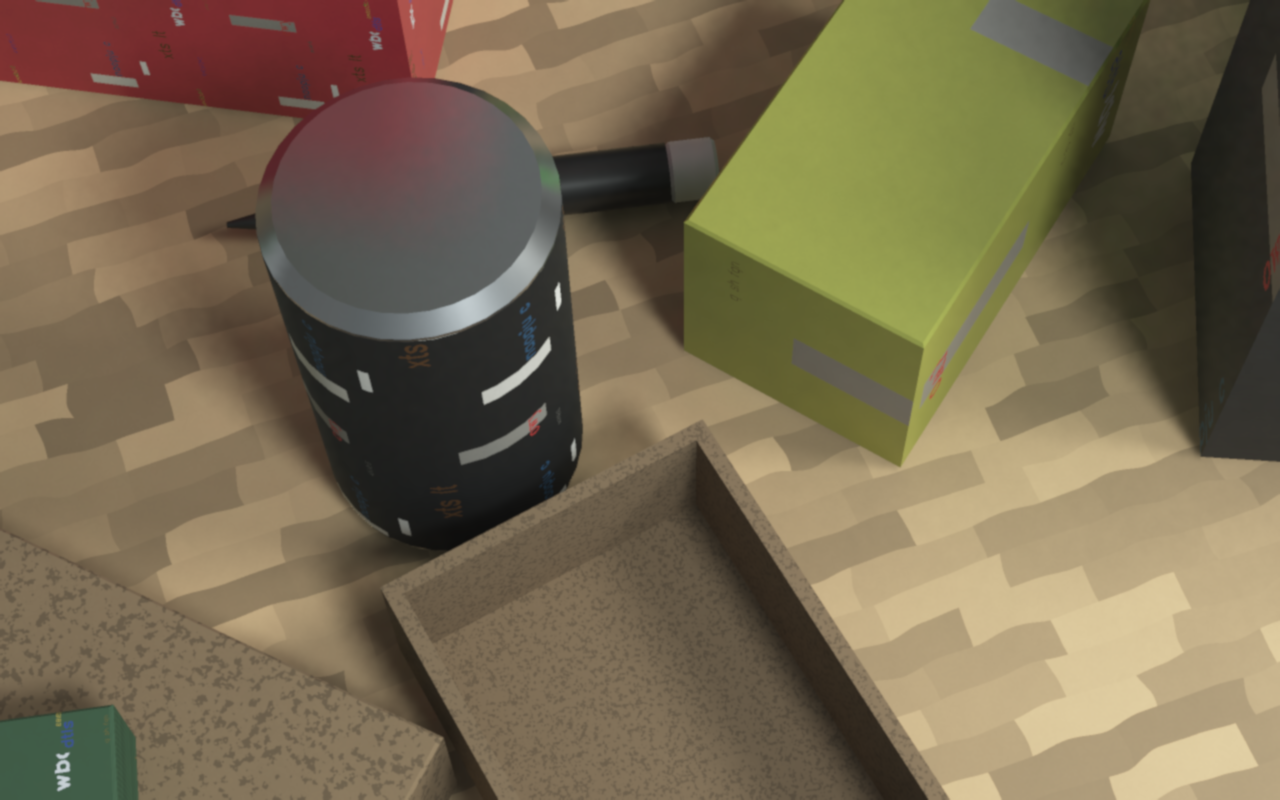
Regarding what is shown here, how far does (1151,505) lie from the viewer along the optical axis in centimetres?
58.9

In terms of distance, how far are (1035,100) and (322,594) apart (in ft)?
0.710

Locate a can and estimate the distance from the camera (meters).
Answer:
(427, 304), 0.479 meters

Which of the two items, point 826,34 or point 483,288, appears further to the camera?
point 826,34

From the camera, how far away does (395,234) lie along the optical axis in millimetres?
487

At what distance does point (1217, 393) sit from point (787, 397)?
4.27 inches

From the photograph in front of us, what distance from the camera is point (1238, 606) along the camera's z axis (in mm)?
576

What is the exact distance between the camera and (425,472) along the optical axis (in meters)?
0.539

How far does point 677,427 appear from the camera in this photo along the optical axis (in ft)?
1.973

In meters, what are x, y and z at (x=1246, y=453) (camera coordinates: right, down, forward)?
(0.156, 0.014, 0.590)

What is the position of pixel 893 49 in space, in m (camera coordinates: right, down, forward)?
(0.063, -0.087, 0.572)

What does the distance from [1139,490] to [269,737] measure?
0.752ft

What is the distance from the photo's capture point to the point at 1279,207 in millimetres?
520

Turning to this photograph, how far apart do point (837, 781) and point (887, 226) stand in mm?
134

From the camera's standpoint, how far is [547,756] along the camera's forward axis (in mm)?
559

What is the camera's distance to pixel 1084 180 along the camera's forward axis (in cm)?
63.3

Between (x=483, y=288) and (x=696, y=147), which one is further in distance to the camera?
(x=696, y=147)

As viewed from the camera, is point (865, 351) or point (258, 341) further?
point (258, 341)
